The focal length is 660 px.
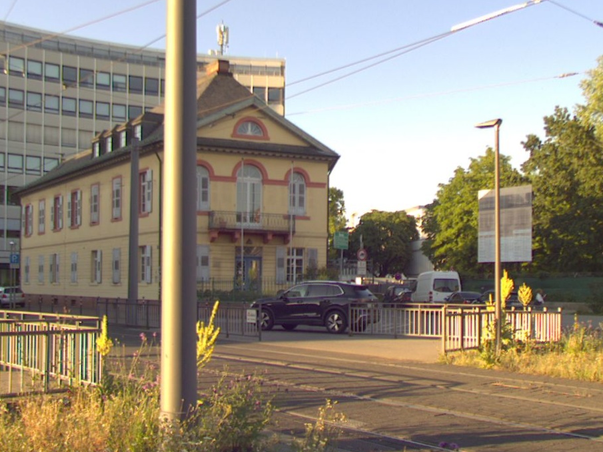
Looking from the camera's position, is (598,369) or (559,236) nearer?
(598,369)

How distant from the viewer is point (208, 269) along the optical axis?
117 ft

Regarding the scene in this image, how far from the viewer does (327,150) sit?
3833 centimetres

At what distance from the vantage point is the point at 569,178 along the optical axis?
194 ft

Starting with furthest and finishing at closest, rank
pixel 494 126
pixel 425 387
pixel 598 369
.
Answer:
pixel 494 126 > pixel 598 369 > pixel 425 387

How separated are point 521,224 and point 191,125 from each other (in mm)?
52618

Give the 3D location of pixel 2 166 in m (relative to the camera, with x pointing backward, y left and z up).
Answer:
(-66.47, 30.01, 5.81)

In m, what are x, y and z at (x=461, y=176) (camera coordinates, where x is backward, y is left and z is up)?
(-78.81, -18.62, 5.52)

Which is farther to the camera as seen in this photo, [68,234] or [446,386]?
[68,234]

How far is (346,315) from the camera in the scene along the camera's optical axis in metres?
20.6

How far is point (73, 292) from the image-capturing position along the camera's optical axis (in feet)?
147

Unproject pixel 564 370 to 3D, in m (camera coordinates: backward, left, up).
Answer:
(-10.89, -4.31, -2.31)

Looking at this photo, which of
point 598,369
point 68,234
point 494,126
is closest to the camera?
point 598,369

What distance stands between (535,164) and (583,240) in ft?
30.0

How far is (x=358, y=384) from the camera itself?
988 centimetres

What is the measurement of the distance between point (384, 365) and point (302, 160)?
2633 centimetres

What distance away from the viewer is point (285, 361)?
13.0 metres

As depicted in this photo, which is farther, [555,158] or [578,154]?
[555,158]

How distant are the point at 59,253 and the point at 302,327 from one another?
102 feet

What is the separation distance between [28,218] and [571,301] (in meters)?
42.2

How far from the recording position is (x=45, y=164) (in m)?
69.1

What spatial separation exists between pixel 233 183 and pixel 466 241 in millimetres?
47381

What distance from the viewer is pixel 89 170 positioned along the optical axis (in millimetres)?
42233
